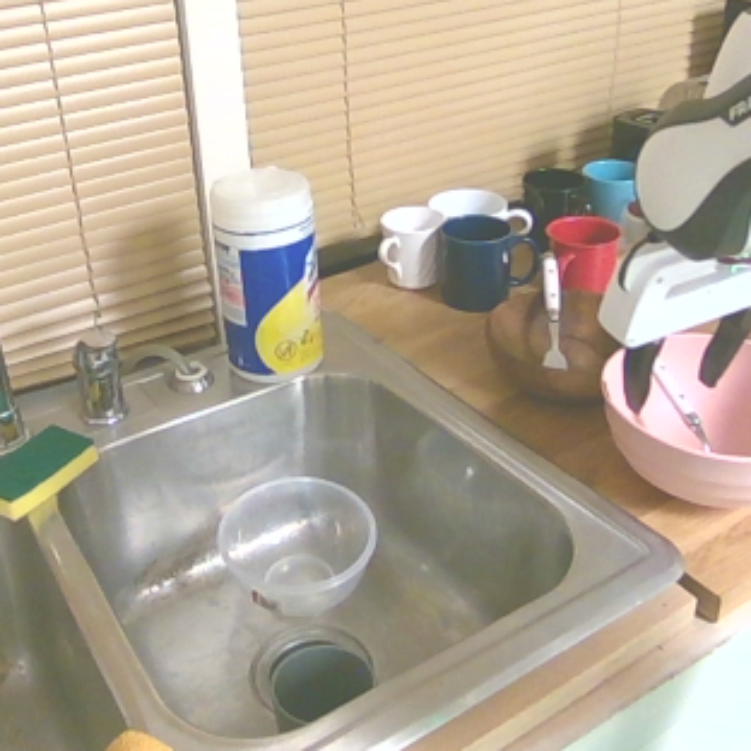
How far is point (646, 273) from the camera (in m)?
0.699
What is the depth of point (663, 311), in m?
0.726
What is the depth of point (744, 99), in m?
0.531
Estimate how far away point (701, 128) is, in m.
0.561
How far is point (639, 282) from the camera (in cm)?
70.2
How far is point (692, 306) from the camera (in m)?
0.740
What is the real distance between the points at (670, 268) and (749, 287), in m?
0.107
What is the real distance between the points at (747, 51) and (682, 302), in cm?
19.7
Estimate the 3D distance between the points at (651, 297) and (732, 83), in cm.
16.4
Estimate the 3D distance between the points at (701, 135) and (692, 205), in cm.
4.2
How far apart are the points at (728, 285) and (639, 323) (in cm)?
8.8
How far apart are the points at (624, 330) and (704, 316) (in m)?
0.082
